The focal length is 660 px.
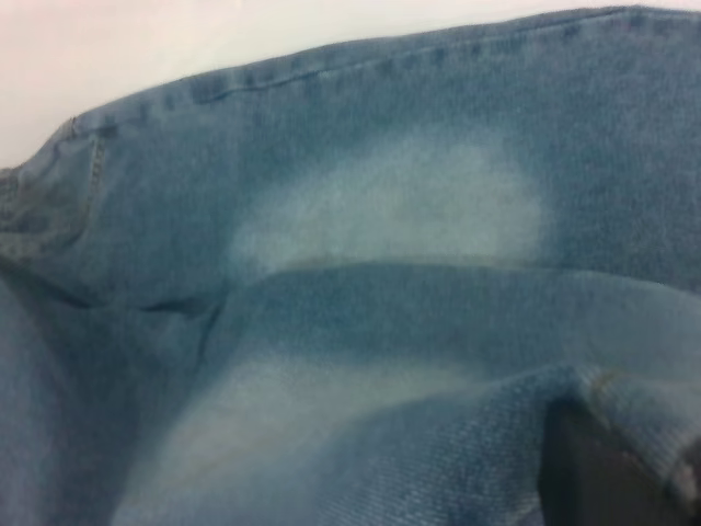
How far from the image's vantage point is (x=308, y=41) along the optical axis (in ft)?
1.381

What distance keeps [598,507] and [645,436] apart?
3.3 centimetres

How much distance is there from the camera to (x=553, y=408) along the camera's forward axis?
122 mm

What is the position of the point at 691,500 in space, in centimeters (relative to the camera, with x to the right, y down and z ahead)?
(5.4, 3.6, 10.5)

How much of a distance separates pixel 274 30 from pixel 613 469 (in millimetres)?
393

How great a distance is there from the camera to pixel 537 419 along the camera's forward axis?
13.4 centimetres

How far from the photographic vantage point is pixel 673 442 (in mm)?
110

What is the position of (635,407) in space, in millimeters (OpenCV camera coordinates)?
(51, 24, 118)

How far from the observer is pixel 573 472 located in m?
0.103

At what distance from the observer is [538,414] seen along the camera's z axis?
134mm

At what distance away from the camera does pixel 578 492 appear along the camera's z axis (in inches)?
3.84

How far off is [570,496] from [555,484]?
1.1 cm

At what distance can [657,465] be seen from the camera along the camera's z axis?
0.113 m

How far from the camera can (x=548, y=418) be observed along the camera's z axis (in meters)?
0.123

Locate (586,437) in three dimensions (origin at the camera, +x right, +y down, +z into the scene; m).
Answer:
(0.039, 0.027, 0.108)
